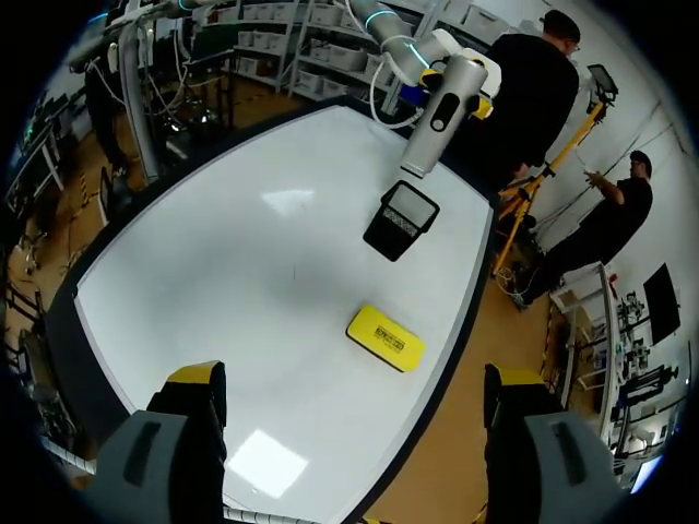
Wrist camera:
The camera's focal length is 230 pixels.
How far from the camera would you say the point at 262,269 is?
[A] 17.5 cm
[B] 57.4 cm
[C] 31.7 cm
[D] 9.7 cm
C

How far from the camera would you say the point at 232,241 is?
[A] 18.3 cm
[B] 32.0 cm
B

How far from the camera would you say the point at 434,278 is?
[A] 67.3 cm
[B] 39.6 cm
B

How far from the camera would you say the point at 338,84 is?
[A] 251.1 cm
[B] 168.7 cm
B

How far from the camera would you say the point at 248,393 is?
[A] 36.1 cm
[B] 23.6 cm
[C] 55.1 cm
B

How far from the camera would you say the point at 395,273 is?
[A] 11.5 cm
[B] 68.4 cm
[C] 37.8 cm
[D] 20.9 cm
C

